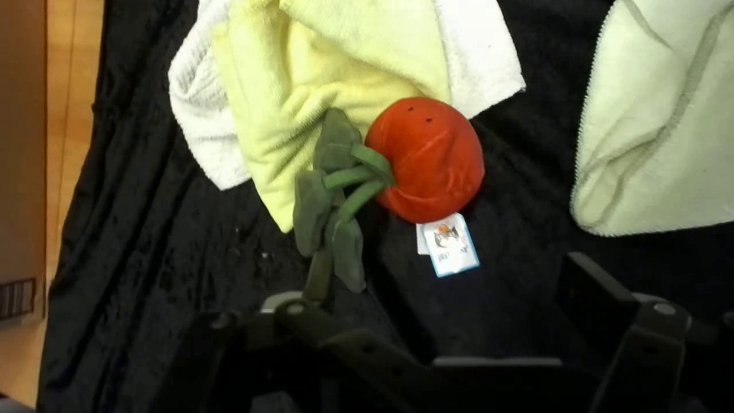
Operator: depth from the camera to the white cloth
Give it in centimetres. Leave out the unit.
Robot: 29.3
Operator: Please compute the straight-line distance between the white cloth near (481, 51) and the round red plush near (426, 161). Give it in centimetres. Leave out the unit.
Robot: 10.4
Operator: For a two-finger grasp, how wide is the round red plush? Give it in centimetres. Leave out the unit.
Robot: 5.7
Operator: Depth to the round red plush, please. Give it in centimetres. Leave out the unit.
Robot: 24.7
